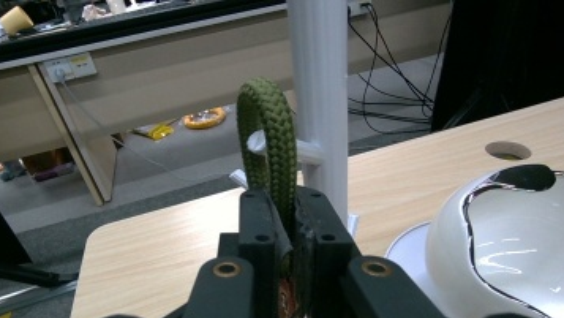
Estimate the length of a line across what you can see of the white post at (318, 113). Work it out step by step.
Real size ≈ 1.9 cm
Edges: (297, 113), (346, 113)
Size in the image = 346 - 297 = 49 px
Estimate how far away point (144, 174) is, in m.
1.768
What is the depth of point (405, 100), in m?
1.881
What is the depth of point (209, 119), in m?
2.183
